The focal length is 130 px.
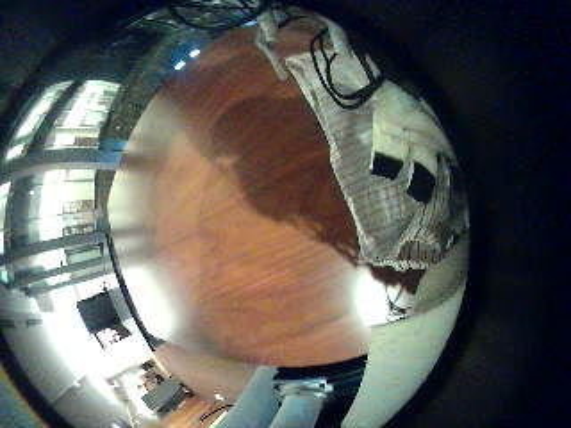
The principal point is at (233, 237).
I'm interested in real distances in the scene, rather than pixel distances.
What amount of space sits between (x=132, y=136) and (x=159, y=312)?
51.5 cm

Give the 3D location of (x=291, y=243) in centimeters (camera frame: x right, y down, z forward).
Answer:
(5.1, 0.5, 11.0)

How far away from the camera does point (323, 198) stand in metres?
0.091

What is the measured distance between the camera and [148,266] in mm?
266

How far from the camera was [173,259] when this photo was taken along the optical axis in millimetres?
205

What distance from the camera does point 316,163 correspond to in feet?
0.289

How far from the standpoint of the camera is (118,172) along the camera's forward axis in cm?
35.7

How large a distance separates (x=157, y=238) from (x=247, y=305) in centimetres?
19.0

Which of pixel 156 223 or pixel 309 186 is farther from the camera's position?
pixel 156 223

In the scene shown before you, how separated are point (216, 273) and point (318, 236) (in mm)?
118

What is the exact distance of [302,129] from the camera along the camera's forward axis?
8.7 centimetres

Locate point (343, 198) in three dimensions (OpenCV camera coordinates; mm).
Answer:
(86, -30, 82)

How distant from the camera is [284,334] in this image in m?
0.123

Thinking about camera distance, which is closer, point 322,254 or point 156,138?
point 322,254

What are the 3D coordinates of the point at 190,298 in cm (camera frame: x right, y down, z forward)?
(-6.9, 9.9, 19.9)

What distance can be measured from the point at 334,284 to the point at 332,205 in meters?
0.066

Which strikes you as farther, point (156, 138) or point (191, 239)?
point (156, 138)

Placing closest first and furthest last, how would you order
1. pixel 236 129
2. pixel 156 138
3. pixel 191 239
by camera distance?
1. pixel 236 129
2. pixel 191 239
3. pixel 156 138

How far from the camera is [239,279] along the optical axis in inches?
5.63

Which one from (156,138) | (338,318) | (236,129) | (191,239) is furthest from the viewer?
(156,138)

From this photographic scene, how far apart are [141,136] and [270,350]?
496 mm

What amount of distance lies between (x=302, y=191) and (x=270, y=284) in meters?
0.091

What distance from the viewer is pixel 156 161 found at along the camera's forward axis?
0.670 feet
